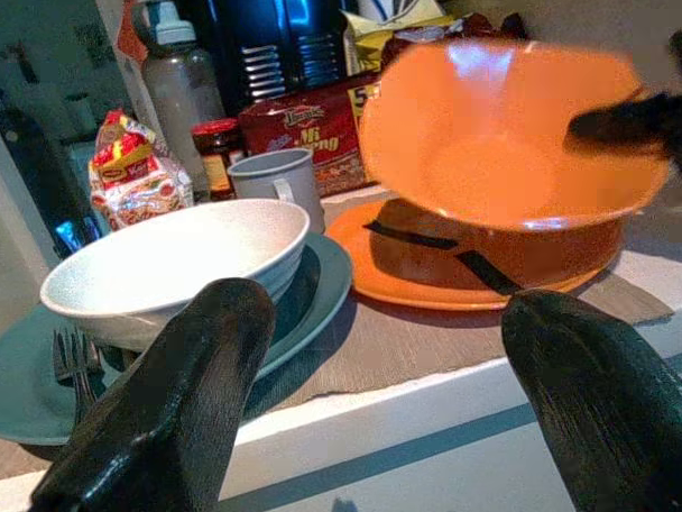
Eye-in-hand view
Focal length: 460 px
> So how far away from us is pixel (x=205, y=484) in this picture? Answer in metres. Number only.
0.071
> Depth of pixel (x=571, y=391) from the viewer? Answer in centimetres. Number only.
7.5
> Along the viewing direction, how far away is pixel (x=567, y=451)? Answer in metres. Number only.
0.078
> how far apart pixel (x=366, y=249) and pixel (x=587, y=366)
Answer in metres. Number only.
0.305
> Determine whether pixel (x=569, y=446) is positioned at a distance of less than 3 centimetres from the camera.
Nope.
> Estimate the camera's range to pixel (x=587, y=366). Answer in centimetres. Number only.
7.1
